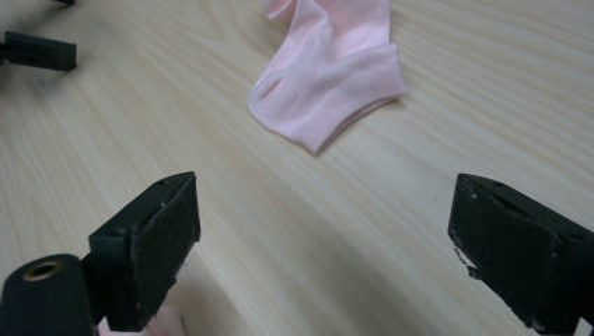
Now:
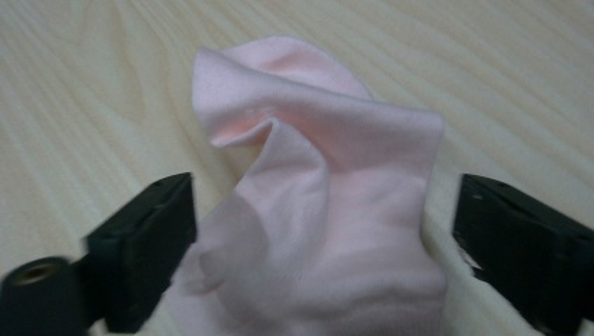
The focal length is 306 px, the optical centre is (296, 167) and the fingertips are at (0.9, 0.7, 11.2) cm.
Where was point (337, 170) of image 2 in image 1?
[338, 33]
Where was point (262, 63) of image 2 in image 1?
out of view
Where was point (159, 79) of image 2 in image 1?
[229, 18]
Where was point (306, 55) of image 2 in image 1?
out of view
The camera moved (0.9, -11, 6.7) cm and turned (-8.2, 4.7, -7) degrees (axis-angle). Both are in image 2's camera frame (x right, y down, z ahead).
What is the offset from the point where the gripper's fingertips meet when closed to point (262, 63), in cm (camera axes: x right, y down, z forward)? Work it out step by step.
Match in image 1: out of view, so can't triangulate
Depth ≈ 11.4 cm
Right of the camera = (x − centre x) × depth ÷ focal length = (262 − 296) × 11.4 ÷ 306 = -1.3 cm
Down from the camera = (y − centre y) × depth ÷ focal length = (63 − 167) × 11.4 ÷ 306 = -3.9 cm
From the fingertips = (right, down, depth) − fingertips = (-1.3, -3.9, 11.4) − (0.9, 0.7, 11.2) = (-2.2, -4.6, 0.2) cm
Between the fingers? no
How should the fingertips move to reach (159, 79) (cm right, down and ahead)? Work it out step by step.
Match in image 1: (229, 18)
Lens distortion: small
Corrected for the turn = (229, 18) rotated by (8.2, -4.7, 7) degrees = (219, -54)
Shift in y = -54 − 79 = -133 px
Pixels from centre = -54 − 167 = -221 px
Depth = (focal length × move down − pixels from centre × move ahead) ÷ shift = (306 × (-11) − (-221) × 6.7) ÷ (-133) = (-3366 − (-1480.7)) ÷ (-133) = -1885.3 ÷ (-133) = 14.2 cm
Right of the camera = (x − centre x) × depth ÷ focal length = (159 − 296) × 14.2 ÷ 306 = -6.4 cm
Down from the camera = (y − centre y) × depth ÷ focal length = (79 − 167) × 14.2 ÷ 306 = -4.1 cm
From the fingertips = (right, down, depth) − fingertips = (-6.4, -4.1, 14.2) − (0.9, 0.7, 11.2) = (-7.3, -4.8, 3.0) cm
Between the fingers? no
